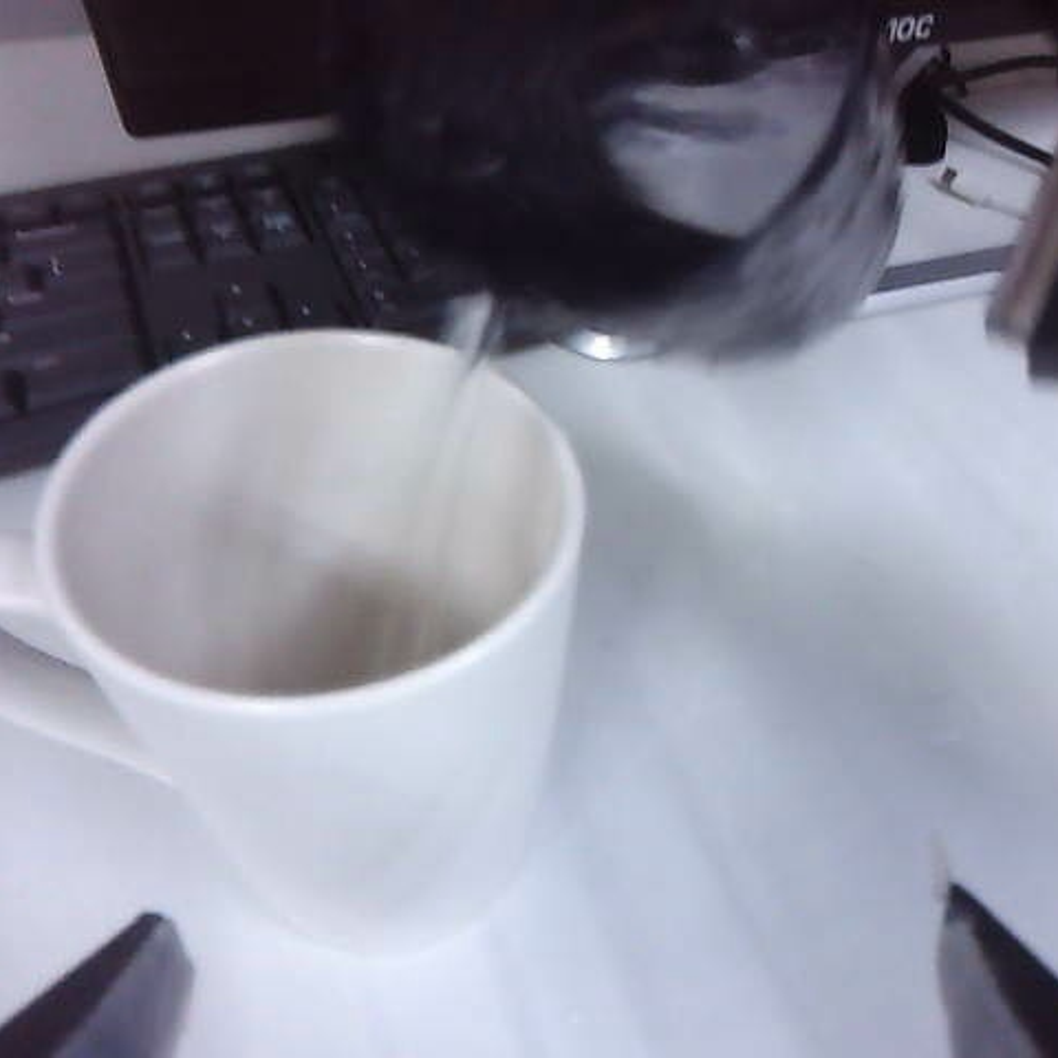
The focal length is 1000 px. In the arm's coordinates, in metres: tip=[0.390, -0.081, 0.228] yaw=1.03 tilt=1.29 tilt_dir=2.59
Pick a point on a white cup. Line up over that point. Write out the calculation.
White cup: at (322, 662)
Going straight down, the gripper lands: below the image
Gap right in the image ≈ -0.062 m
Gap up in the image ≈ 0.103 m
Image right, in the arm's axes = (cos(yaw), sin(yaw)) = (cos(1.03), sin(1.03)) = (0.515, 0.857)
Image up, in the arm's axes = (-sin(yaw), cos(yaw)) = (-0.857, 0.515)
Move = gap right × image right + gap up × image up = -0.062 × (0.515, 0.857) + 0.103 × (-0.857, 0.515) = (-0.120, 0.000) m
Goal = tip + move = (0.390, -0.081) + (-0.120, 0.000) = (0.270, -0.081) m
Distance to move = √((-0.120)² + 0.000²) = 0.120 m
Lined up before the move (within 0.02 m)? 0.120 ≥ 0.02, so no
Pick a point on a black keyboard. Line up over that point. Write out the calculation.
Black keyboard: at (146, 265)
Going straight down, the gripper lands: below the image
Gap right in the image ≈ -0.158 m
Gap up in the image ≈ 0.260 m
Image right, in the arm's axes = (cos(yaw), sin(yaw)) = (cos(1.03), sin(1.03)) = (0.515, 0.857)
Image up, in the arm's axes = (-sin(yaw), cos(yaw)) = (-0.857, 0.515)
Move = gap right × image right + gap up × image up = -0.158 × (0.515, 0.857) + 0.260 × (-0.857, 0.515) = (-0.304, -0.002) m
Goal = tip + move = (0.390, -0.081) + (-0.304, -0.002) = (0.086, -0.083) m
Distance to move = √((-0.304)² + (-0.002)²) = 0.304 m
Lined up before the move (within 0.02 m)? 0.304 ≥ 0.02, so no
